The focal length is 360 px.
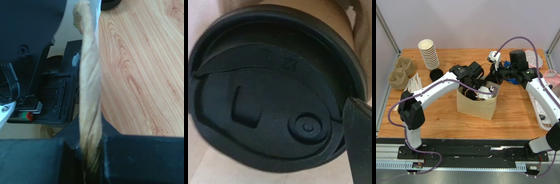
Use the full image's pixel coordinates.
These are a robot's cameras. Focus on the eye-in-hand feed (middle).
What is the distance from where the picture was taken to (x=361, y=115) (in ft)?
0.43

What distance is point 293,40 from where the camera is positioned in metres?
0.15

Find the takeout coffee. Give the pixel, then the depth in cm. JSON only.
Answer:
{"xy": [273, 98], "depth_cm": 15.9}

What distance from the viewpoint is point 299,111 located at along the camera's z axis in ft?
0.52

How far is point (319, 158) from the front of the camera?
168mm

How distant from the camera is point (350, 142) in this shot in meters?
0.14

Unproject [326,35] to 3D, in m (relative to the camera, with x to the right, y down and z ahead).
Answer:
(0.019, -0.024, 0.157)

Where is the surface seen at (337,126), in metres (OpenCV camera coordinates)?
(0.024, 0.014, 0.159)

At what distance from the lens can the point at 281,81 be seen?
15.4 cm

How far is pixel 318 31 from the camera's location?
0.514 ft

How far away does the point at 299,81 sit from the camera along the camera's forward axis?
153 millimetres
